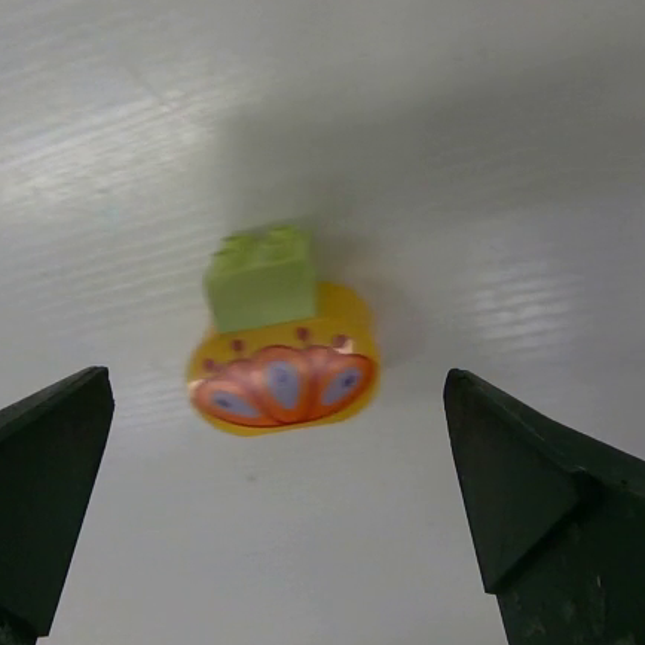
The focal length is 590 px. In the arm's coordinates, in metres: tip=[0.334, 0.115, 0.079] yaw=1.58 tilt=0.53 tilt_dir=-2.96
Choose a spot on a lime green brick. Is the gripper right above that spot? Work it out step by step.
Lime green brick: pixel (260, 277)
Where the gripper would land: (289, 338)
Gap right in the picture ≈ -0.009 m
Gap up in the picture ≈ 0.019 m
Picture right, in the arm's axes = (cos(yaw), sin(yaw)) = (cos(1.58), sin(1.58)) = (-0.009, 1.000)
Picture up, in the arm's axes = (-sin(yaw), cos(yaw)) = (-1.000, -0.009)
Move = gap right × picture right + gap up × picture up = -0.009 × (-0.009, 1.000) + 0.019 × (-1.000, -0.009) = (-0.019, -0.009) m
New position = tip + move = (0.334, 0.115) + (-0.019, -0.009) = (0.315, 0.106) m
Length of the move = √((-0.019)² + (-0.009)²) = 0.021 m
Lined up (within 0.02 m)? 0.021 ≥ 0.02, so no
